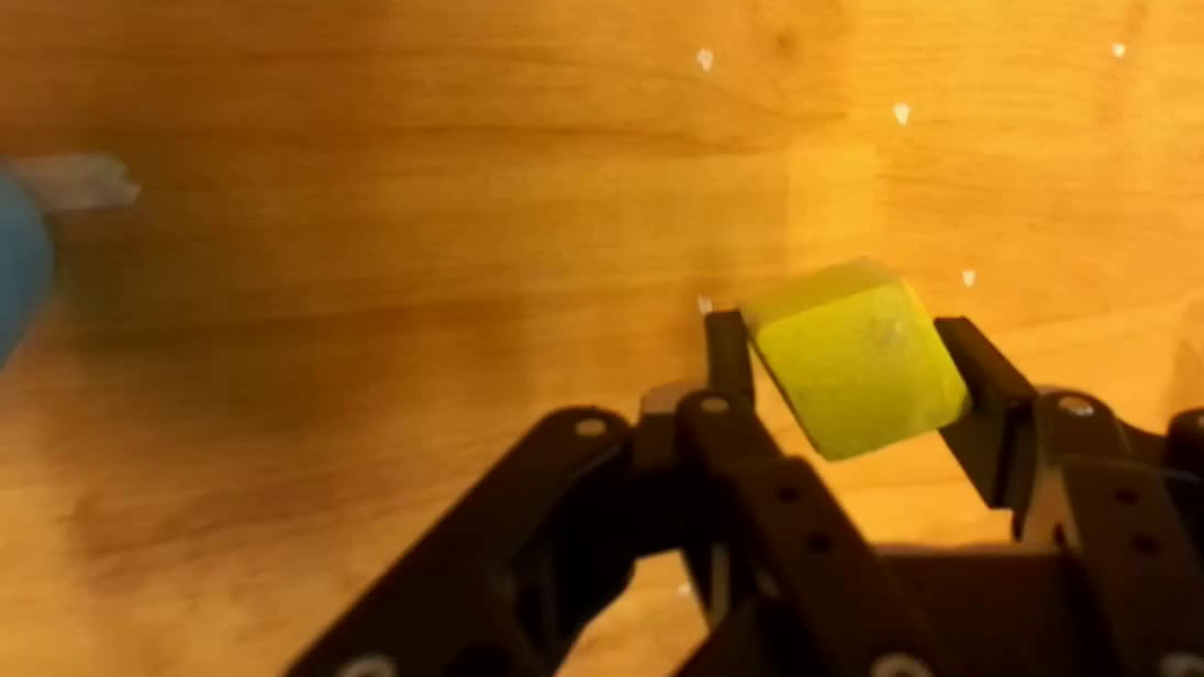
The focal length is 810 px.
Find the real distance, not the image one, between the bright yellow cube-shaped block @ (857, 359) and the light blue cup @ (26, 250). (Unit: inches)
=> 6.9 inches.
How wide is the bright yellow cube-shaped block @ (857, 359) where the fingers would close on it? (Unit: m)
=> 0.030 metres.
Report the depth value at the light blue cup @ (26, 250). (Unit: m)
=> 0.172 metres.
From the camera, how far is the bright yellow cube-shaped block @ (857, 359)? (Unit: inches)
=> 5.9 inches.
